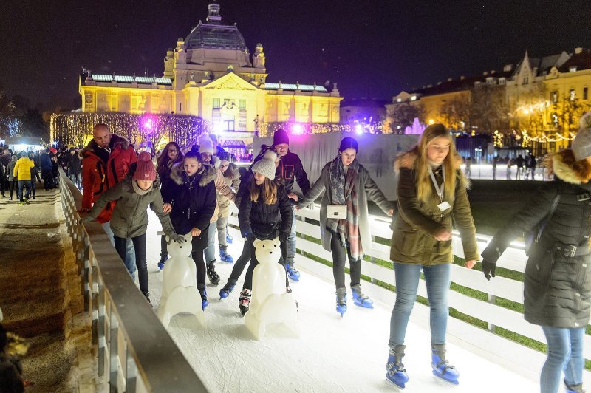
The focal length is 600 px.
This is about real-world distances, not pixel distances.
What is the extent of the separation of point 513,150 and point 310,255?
120 ft

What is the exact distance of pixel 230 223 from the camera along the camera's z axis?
11.8m

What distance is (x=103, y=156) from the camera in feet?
19.9

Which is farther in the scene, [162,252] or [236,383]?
[162,252]

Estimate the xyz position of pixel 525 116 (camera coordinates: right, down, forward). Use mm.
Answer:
(22385, -7797, 58500)

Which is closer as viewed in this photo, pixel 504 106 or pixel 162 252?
pixel 162 252

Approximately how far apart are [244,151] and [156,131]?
998 centimetres

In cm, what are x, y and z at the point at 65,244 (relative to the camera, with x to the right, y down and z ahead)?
(-394, 83, 1030)

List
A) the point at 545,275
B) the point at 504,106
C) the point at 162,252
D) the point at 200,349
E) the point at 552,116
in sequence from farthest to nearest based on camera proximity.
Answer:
the point at 504,106 > the point at 552,116 > the point at 162,252 > the point at 200,349 > the point at 545,275

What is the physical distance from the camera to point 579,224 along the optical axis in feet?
9.85

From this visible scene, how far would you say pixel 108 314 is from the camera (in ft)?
9.98

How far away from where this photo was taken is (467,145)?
4488 cm

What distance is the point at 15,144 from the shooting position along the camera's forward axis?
53.7 meters

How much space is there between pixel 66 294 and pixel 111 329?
410 cm

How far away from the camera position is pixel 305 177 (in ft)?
23.1

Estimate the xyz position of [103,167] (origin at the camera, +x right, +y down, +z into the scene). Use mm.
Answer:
(-1923, -293, 6031)

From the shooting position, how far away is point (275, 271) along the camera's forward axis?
4.85 meters

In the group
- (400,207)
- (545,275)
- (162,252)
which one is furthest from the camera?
(162,252)

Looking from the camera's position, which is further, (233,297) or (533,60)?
(533,60)

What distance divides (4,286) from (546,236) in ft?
20.9

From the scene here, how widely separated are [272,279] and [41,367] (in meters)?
1.82

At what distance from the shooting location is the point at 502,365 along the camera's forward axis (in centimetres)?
438

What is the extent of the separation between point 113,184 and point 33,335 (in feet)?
5.25
